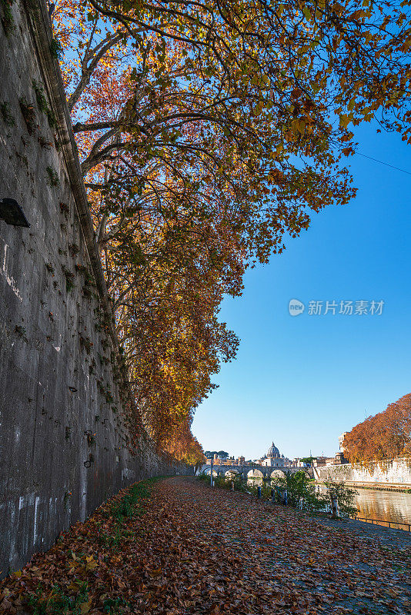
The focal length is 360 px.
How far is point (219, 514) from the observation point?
1249 centimetres

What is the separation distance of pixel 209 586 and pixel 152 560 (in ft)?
4.41

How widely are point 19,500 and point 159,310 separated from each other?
11.5m

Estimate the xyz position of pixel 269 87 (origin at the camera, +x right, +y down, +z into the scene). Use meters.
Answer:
(1.06, -3.64, 5.96)

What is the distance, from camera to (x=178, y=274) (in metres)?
15.0

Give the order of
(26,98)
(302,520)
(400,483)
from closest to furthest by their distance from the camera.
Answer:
(26,98)
(302,520)
(400,483)

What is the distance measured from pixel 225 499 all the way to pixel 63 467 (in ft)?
51.2

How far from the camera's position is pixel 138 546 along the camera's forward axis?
258 inches

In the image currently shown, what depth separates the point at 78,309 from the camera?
304 inches

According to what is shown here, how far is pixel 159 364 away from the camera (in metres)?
18.2

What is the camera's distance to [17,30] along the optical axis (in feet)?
13.8

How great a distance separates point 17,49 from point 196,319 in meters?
12.9

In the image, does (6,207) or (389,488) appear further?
(389,488)

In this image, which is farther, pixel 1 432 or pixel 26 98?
pixel 26 98

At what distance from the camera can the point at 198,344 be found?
18688 millimetres

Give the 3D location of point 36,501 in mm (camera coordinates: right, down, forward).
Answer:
(-2134, 2455, 4555)

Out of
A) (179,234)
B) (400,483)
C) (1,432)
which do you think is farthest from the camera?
(400,483)

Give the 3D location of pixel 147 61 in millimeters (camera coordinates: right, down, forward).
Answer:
(-1724, -7318, 10695)

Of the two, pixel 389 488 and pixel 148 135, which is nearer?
pixel 148 135

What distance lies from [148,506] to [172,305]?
7.98 m

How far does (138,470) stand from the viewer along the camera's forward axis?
24859mm

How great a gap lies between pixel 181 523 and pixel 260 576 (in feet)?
15.8

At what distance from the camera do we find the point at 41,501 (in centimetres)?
473
